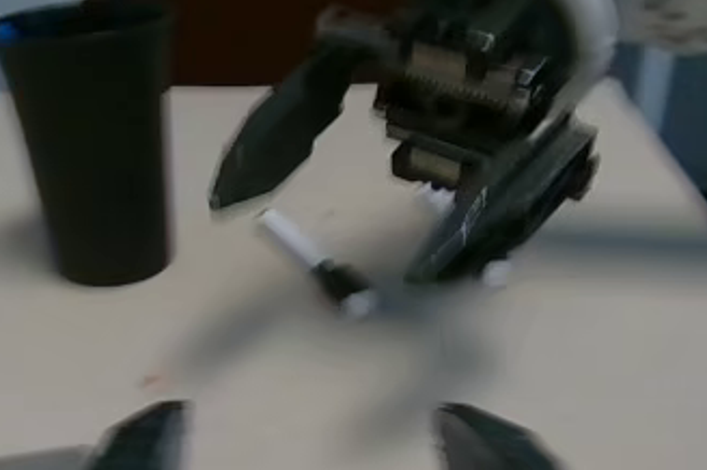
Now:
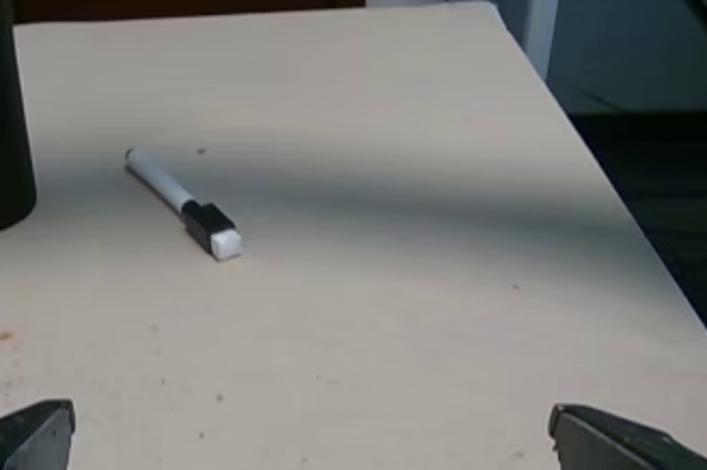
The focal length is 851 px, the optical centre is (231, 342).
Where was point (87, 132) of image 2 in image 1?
hidden
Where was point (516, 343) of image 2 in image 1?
[653, 415]
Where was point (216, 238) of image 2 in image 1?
[352, 298]
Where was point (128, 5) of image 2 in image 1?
[235, 70]
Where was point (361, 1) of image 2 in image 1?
hidden
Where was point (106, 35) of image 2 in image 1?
[233, 100]
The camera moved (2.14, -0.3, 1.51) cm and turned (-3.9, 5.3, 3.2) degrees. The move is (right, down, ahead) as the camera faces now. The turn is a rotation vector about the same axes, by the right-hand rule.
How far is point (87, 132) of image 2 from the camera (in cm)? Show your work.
In image 1: hidden, so can't triangulate
Depth ≈ 46.3 cm
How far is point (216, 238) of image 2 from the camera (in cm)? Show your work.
In image 1: (352, 298)
Lens distortion: small
With the camera's turn undone = (352, 298) rotated by (3.9, -5.3, -3.2) degrees = (269, 236)
Shift in x = 269 - 216 = 53 px
Pixels from centre = 269 - 231 = 38 px
Depth = (focal length · move right - pixels from centre · move ahead) / shift = (851 · 2.14 - 38 · 1.51) / 53 = (1821.14 - 57.38) / 53 = 1763.76 / 53 = 33.3 cm
